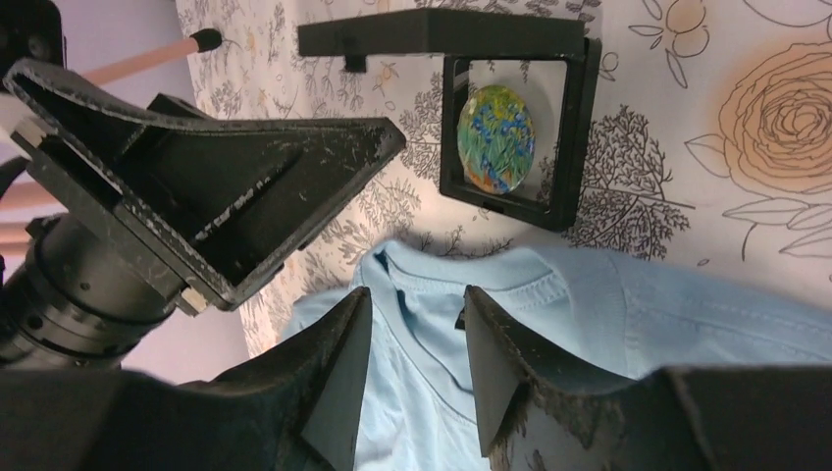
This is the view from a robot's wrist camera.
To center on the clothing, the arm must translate right.
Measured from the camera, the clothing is 14.0 cm away.
